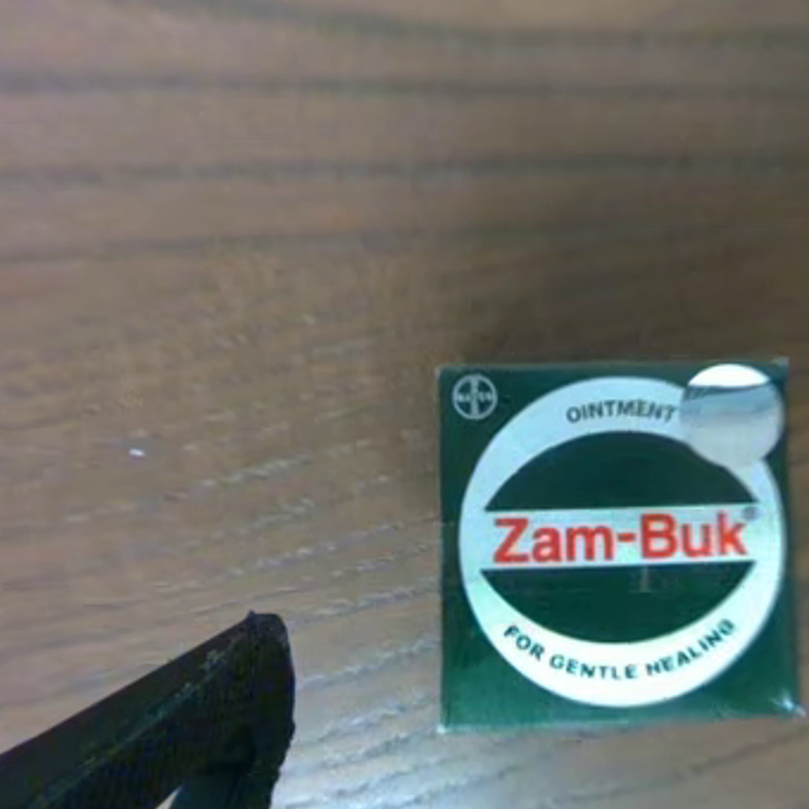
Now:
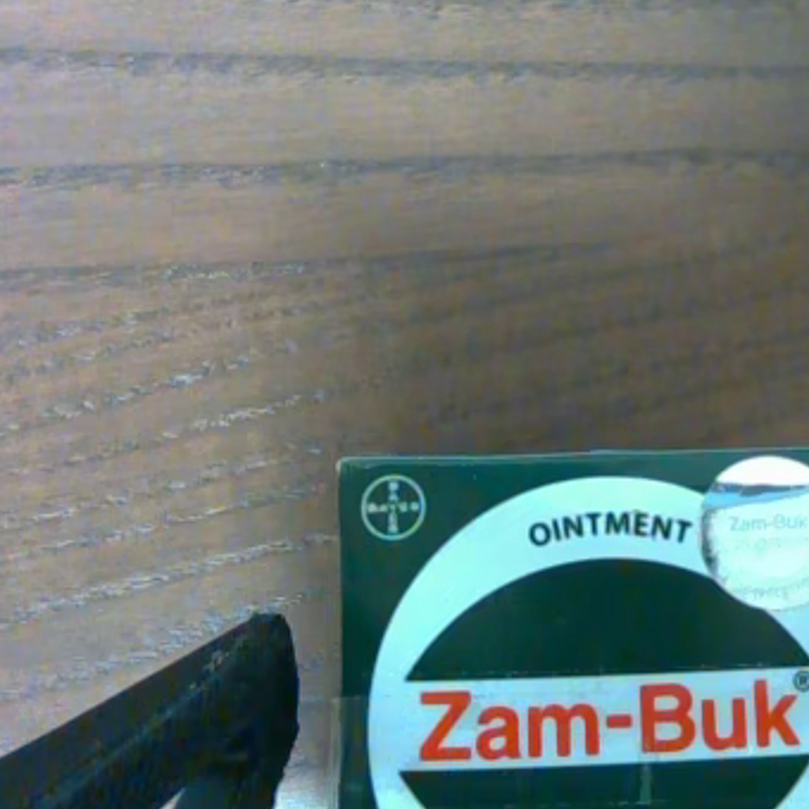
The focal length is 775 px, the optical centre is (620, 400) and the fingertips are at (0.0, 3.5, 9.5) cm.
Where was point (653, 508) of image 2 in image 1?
[649, 397]
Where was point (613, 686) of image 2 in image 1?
[622, 514]
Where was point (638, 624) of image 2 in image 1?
[639, 474]
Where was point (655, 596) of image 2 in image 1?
[650, 456]
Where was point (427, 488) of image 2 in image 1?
[497, 385]
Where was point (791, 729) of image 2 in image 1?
[741, 544]
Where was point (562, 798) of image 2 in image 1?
[588, 587]
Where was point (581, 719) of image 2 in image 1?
[601, 536]
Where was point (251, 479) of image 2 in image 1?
[358, 392]
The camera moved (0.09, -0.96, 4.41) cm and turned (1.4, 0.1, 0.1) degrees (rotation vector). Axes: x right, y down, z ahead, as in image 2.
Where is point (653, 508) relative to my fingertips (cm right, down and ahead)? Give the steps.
Match in image 1: (649, 397)
Lens distortion: small
Corrected for the turn = (649, 397) rotated by (-1.4, -0.1, -0.1) degrees = (648, 416)
Disparity in y = 416 − 508 = -92 px
Pixels from centre = 416 − 400 = 16 px
Depth = (focal length × move down − pixels from centre × move ahead) / disparity = (775 × (-0.96) − 16 × 4.41) / (-92) = (-744 − 70.56) / (-92) = -814.56 / (-92) = 8.9 cm
Right of the camera = (x − centre x) × depth / focal length = (653 − 620) × 8.9 / 775 = 0.4 cm
Down from the camera = (y − centre y) × depth / focal length = (508 − 400) × 8.9 / 775 = 1.2 cm
Offset = (right, down, depth) − fingertips = (0.4, 1.2, 8.9) − (0.0, 3.5, 9.5) = (0.4, -2.3, -0.6) cm
Would the fingertips close on that exact spot? no
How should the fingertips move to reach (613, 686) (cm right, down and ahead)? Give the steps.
Match in image 1: (622, 514)
Lens distortion: small
Corrected for the turn = (622, 514) rotated by (-1.4, -0.1, -0.1) degrees = (621, 533)
Disparity in y = 533 − 686 = -153 px
Pixels from centre = 533 − 400 = 133 px
Depth = (focal length × move down − pixels from centre × move ahead) / disparity = (775 × (-0.96) − 133 × 4.41) / (-153) = (-744 − 586.53) / (-153) = -1330.53 / (-153) = 8.7 cm
Right of the camera = (x − centre x) × depth / focal length = (613 − 620) × 8.7 / 775 = -0.1 cm
Down from the camera = (y − centre y) × depth / focal length = (686 − 400) × 8.7 / 775 = 3.2 cm
Offset = (right, down, depth) − fingertips = (-0.1, 3.2, 8.7) − (0.0, 3.5, 9.5) = (-0.1, -0.3, -0.8) cm
Would the fingertips close on that exact spot? yes
